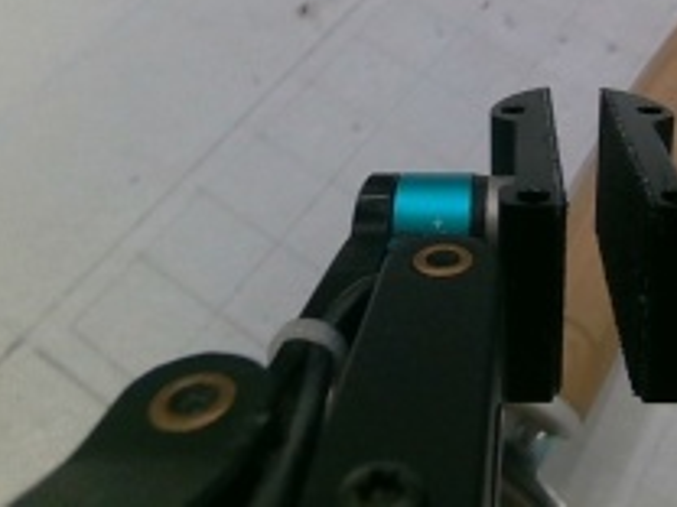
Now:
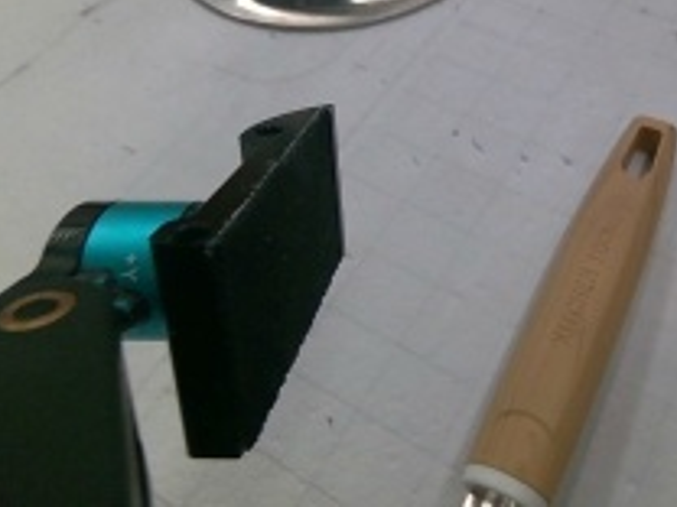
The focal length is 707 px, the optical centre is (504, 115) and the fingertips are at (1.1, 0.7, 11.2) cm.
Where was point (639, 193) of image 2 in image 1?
out of view
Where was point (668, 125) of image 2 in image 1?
out of view
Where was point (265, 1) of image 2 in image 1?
out of view
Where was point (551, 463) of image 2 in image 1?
[591, 376]
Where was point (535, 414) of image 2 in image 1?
[577, 320]
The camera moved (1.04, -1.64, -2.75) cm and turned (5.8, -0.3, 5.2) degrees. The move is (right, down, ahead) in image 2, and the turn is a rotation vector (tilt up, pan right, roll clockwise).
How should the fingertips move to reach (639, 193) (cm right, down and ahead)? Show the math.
Same point in image 1: out of view, so can't triangulate
Depth by eye ≈ 20.2 cm
Right of the camera = (x - centre x) * depth / focal length = (639 - 504) * 20.2 / 707 = 3.9 cm
Down from the camera = (y - centre y) * depth / focal length = (193 - 115) * 20.2 / 707 = 2.2 cm
From the fingertips = (right, down, depth) - fingertips = (3.9, 2.2, 20.2) - (1.1, 0.7, 11.2) = (2.8, 1.5, 9.0) cm
Between the fingers? no
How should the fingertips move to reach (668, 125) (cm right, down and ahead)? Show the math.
Same point in image 1: out of view, so can't triangulate
Depth by eye ≈ 22.3 cm
Right of the camera = (x - centre x) * depth / focal length = (668 - 504) * 22.3 / 707 = 5.2 cm
Down from the camera = (y - centre y) * depth / focal length = (125 - 115) * 22.3 / 707 = 0.3 cm
From the fingertips = (right, down, depth) - fingertips = (5.2, 0.3, 22.3) - (1.1, 0.7, 11.2) = (4.1, -0.4, 11.1) cm
Between the fingers? no
